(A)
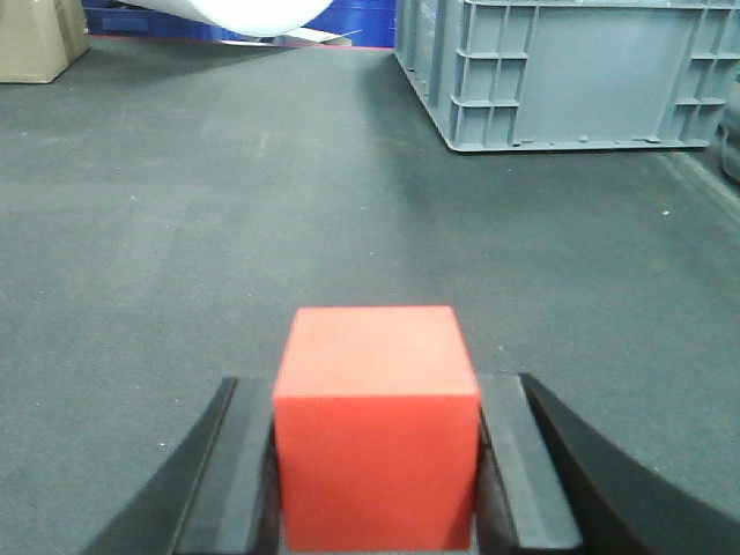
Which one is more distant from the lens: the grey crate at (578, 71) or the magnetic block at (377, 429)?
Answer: the grey crate
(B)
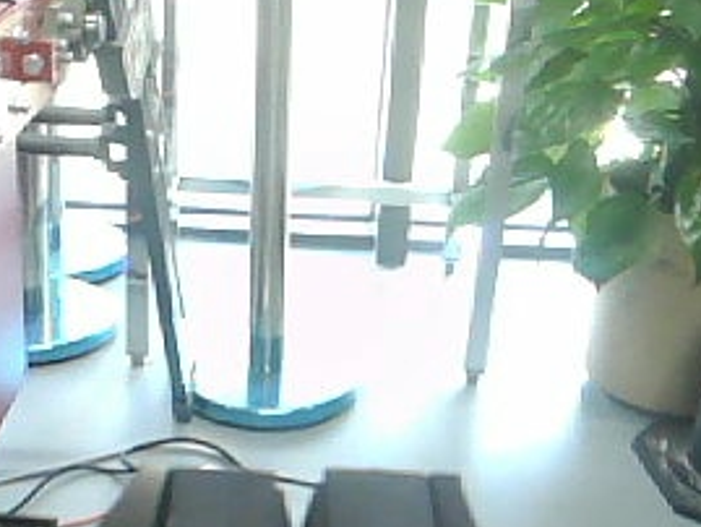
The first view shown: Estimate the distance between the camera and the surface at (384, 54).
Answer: 126.3 cm
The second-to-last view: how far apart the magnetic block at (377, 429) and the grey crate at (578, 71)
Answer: 80.2 cm
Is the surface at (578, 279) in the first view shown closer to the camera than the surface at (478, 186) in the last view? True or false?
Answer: true
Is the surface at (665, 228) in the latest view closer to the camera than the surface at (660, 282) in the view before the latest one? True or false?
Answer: false
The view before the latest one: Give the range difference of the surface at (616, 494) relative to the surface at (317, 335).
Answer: -3.5 cm
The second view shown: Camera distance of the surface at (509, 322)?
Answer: 236.8 cm
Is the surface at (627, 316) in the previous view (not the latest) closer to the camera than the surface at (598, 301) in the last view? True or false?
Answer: true
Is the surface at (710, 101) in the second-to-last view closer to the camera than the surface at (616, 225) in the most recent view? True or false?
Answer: true
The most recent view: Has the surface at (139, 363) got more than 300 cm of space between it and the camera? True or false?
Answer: false
